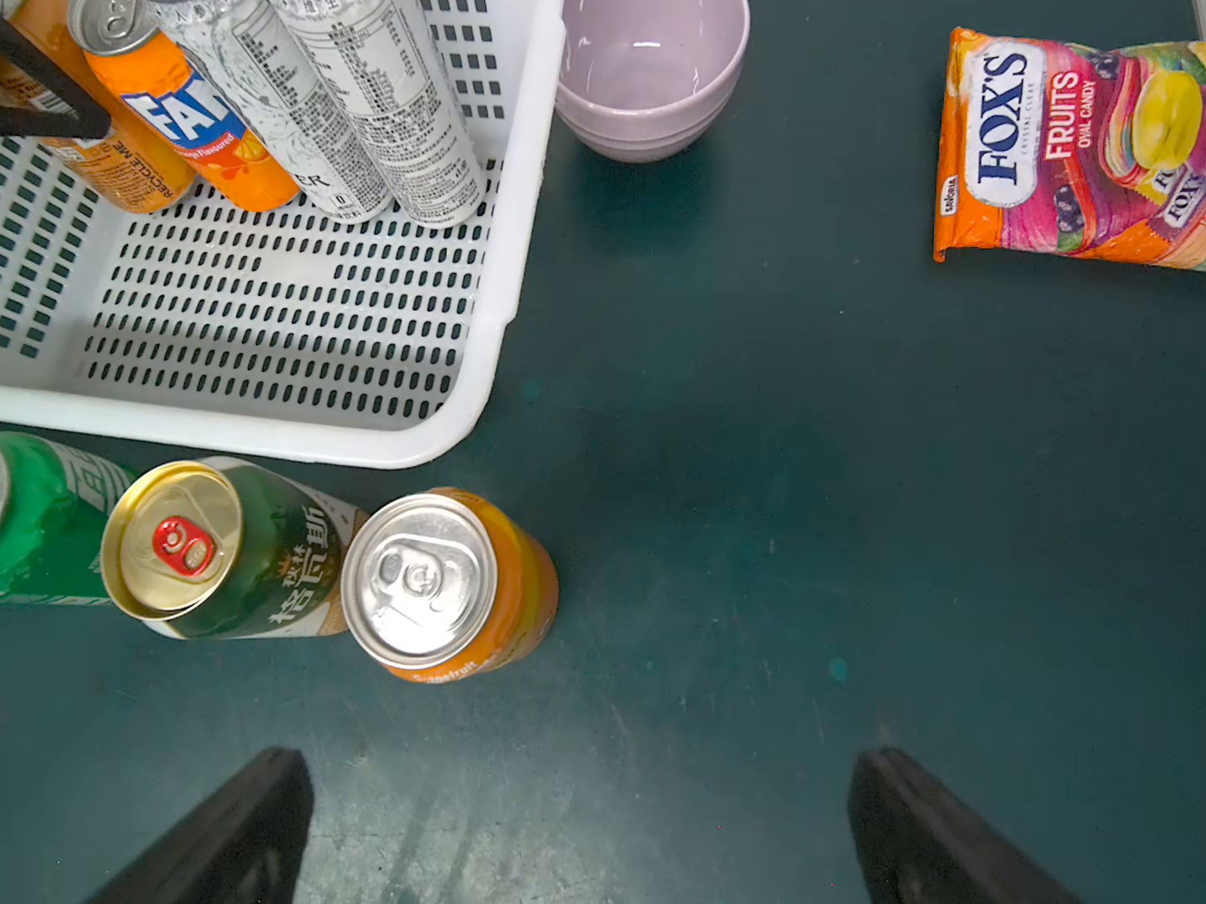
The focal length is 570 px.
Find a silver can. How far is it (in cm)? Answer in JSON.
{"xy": [352, 14], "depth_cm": 23.3}
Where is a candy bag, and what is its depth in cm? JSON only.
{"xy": [1094, 154], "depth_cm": 31.1}
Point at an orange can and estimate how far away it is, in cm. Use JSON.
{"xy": [447, 583], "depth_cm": 19.4}
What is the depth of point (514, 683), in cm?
29.5
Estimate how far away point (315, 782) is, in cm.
29.1
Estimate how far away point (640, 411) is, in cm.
32.7
